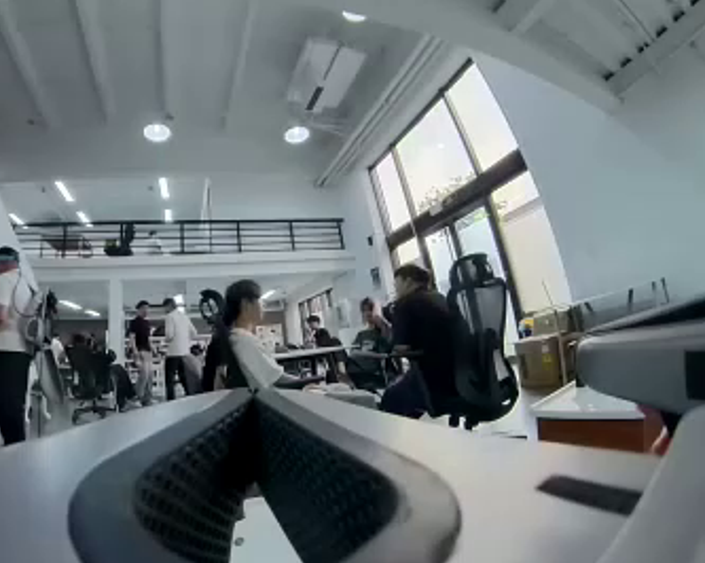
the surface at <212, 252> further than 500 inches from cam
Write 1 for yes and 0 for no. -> 0
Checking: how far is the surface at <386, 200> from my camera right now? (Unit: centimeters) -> ~683.7 centimeters
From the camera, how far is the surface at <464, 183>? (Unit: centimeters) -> ~506.0 centimeters
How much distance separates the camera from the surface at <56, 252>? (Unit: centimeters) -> ~459.8 centimeters
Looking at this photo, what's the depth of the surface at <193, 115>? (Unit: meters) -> ~5.575 meters
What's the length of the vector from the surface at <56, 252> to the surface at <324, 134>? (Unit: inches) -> ~261.2 inches
